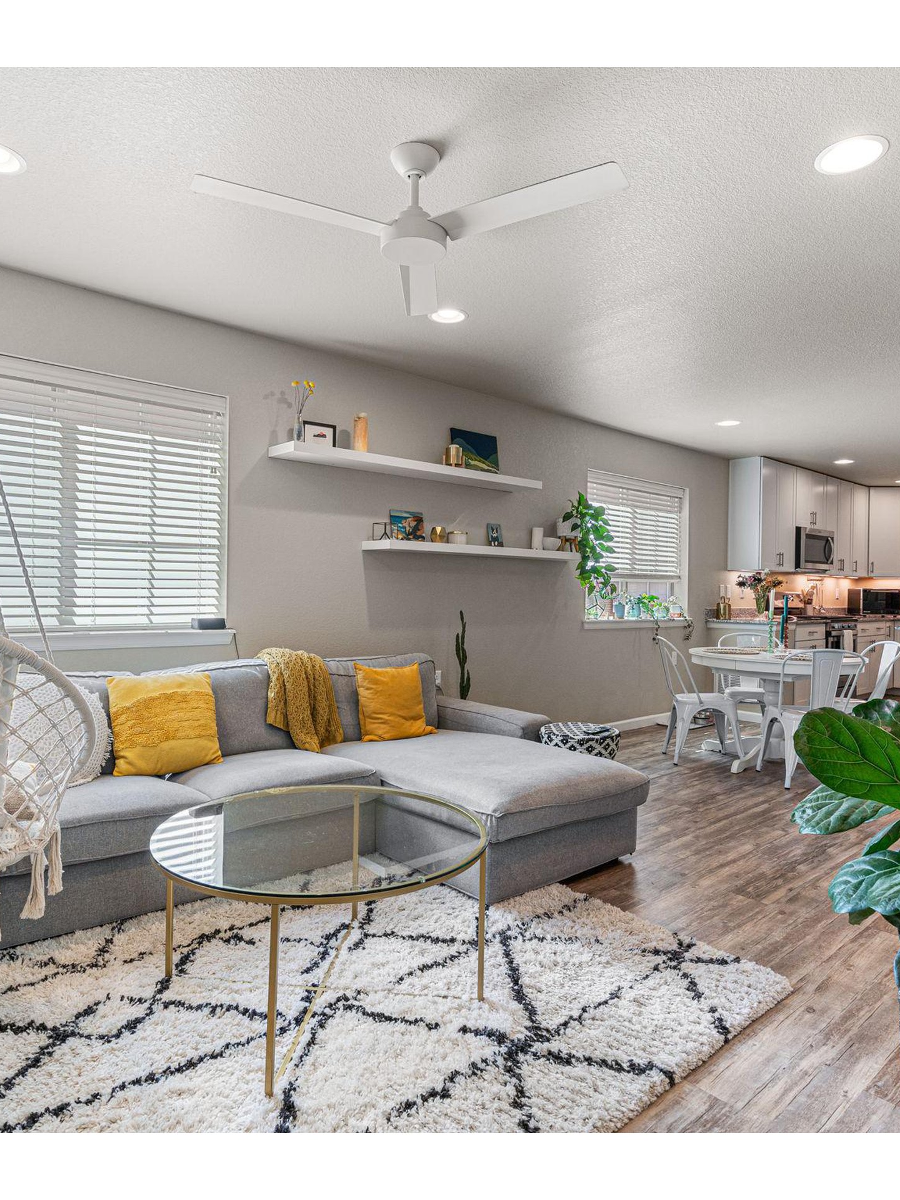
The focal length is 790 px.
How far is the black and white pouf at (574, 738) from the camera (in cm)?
381.2
